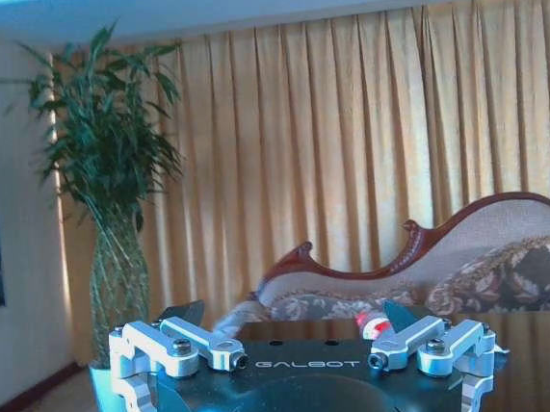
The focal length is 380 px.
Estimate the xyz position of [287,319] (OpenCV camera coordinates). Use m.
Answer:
(0.058, 0.527, 1.747)

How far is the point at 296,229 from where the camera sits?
8.577 feet

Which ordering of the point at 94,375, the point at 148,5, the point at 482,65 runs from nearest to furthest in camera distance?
the point at 94,375, the point at 148,5, the point at 482,65

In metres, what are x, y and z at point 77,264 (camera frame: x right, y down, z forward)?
(-1.454, 0.430, 2.770)

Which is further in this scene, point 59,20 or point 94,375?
point 59,20

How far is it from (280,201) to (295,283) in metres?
0.793

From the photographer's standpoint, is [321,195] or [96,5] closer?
[96,5]

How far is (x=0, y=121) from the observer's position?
2337 mm

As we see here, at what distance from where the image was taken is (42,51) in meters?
2.654

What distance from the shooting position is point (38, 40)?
2491mm

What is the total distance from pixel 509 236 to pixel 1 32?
10.189 feet

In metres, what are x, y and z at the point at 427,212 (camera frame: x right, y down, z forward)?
(0.985, 0.041, 2.448)

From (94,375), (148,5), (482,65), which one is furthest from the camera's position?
(482,65)

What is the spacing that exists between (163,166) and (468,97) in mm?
2025

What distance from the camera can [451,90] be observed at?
2.516m

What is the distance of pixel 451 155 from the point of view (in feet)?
8.235

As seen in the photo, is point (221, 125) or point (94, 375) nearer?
point (94, 375)

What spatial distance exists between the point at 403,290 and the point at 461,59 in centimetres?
167.2

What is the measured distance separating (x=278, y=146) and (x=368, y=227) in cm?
82.2

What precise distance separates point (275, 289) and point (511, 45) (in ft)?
7.221

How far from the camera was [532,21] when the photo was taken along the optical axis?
2.474 metres

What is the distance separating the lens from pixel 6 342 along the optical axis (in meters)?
2.218

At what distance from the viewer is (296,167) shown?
2.619m
